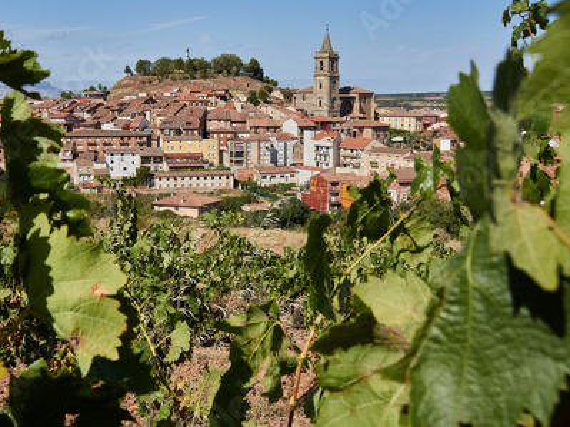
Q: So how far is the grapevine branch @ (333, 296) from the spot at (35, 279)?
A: 14.8 inches or so.
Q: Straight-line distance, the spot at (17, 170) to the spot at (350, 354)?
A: I'd say 18.8 inches.
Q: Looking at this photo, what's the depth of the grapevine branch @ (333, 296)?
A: The depth is 35.7 inches.
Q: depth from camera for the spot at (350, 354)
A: That's 35.0 inches.
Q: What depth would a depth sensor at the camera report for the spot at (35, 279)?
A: It's roughly 35.2 inches from the lens.
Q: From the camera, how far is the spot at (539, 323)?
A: Depth: 34.4 inches.
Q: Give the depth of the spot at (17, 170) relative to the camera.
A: Close to 35.4 inches.
